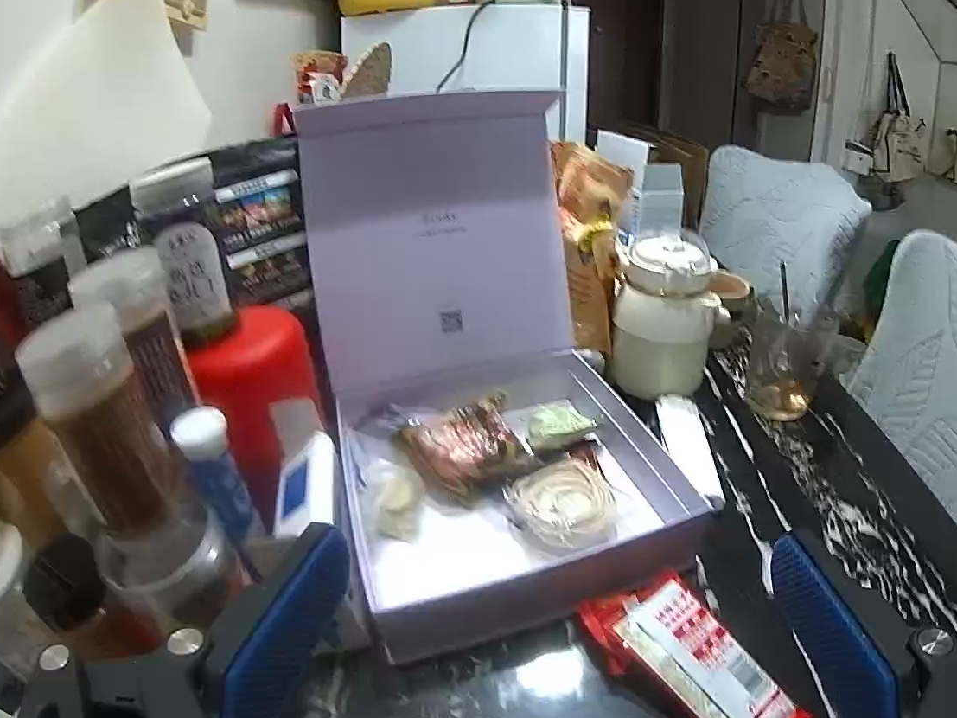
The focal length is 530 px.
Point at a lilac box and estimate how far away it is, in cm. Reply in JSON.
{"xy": [430, 207], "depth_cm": 42.3}
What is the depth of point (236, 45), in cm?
56.5
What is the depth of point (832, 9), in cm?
142.7
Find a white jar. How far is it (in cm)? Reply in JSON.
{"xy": [666, 309], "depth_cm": 45.9}
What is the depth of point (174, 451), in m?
0.228
